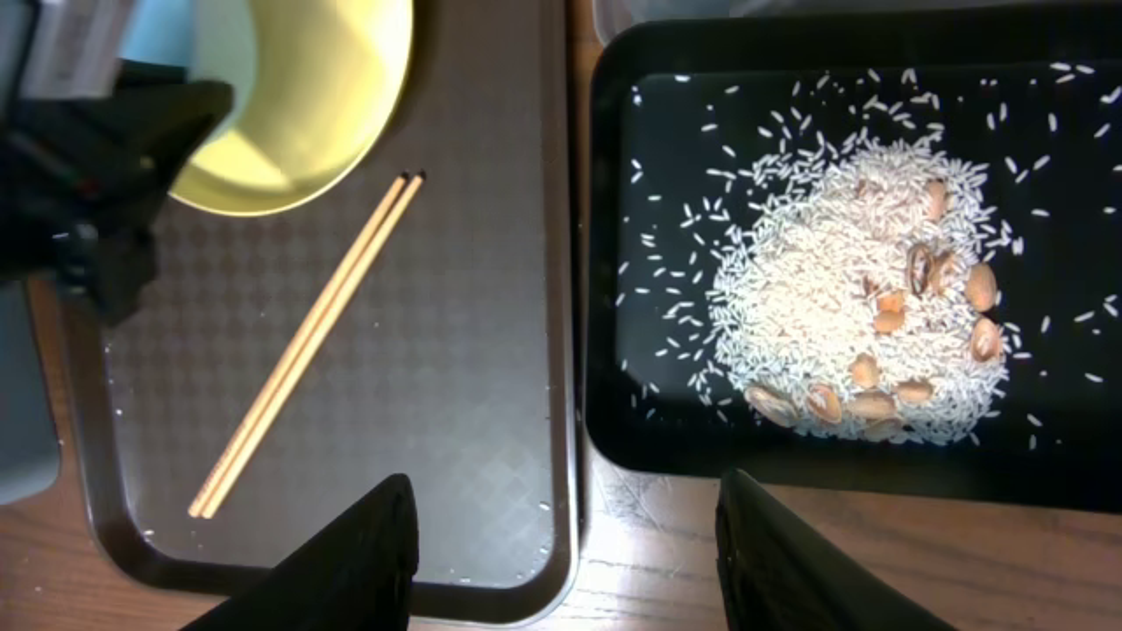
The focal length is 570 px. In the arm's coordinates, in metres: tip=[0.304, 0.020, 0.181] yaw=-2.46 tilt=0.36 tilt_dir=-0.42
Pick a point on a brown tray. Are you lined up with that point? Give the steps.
Brown tray: at (430, 400)
Spot straight below the gripper: (622, 343)
Offset right in the image ≈ -0.101 m
Offset up in the image ≈ -0.035 m
Image right, in the arm's axes = (cos(yaw), sin(yaw)) = (cos(-2.46), sin(-2.46)) = (-0.777, -0.630)
Image up, in the arm's axes = (-sin(yaw), cos(yaw)) = (0.630, -0.777)
Move = offset right · image right + offset up · image up = -0.101 · (-0.777, -0.630) + (-0.035) · (0.630, -0.777) = (0.056, 0.091) m
Goal = tip + move = (0.304, 0.020) + (0.056, 0.091) = (0.360, 0.111) m
Length of the move = √(0.056² + 0.091²) = 0.107 m
Lined up (within 0.02 m)? 0.107 ≥ 0.02, so no
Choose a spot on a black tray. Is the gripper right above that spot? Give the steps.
Black tray: at (965, 46)
Spot straight below the gripper: (622, 343)
Offset right in the image ≈ 0.137 m
Offset up in the image ≈ 0.129 m
Image right, in the arm's axes = (cos(yaw), sin(yaw)) = (cos(-2.46), sin(-2.46)) = (-0.777, -0.630)
Image up, in the arm's axes = (-sin(yaw), cos(yaw)) = (0.630, -0.777)
Move = offset right · image right + offset up · image up = 0.137 · (-0.777, -0.630) + 0.129 · (0.630, -0.777) = (-0.025, -0.187) m
Goal = tip + move = (0.304, 0.020) + (-0.025, -0.187) = (0.279, -0.167) m
Length of the move = √((-0.025)² + (-0.187)²) = 0.189 m
Lined up (within 0.02 m)? 0.189 ≥ 0.02, so no
